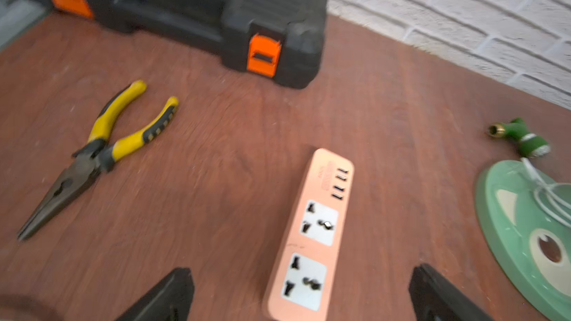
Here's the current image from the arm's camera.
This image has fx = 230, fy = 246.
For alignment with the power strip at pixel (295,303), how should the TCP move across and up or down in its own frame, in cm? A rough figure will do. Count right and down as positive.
[-1, 11]
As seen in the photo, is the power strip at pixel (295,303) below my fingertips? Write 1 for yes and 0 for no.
1
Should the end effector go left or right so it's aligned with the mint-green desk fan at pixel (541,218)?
right
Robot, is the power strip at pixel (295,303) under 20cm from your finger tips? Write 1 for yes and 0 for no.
1
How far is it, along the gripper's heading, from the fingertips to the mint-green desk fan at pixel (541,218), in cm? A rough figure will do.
17
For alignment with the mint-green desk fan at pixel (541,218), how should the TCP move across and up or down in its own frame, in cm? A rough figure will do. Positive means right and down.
[32, 14]
